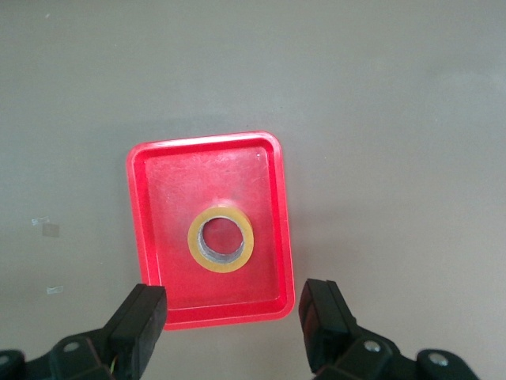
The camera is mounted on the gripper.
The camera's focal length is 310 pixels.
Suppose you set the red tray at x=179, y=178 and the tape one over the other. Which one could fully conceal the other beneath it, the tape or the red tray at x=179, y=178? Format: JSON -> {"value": "the red tray"}
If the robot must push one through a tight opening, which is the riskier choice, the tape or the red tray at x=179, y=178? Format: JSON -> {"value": "the red tray"}
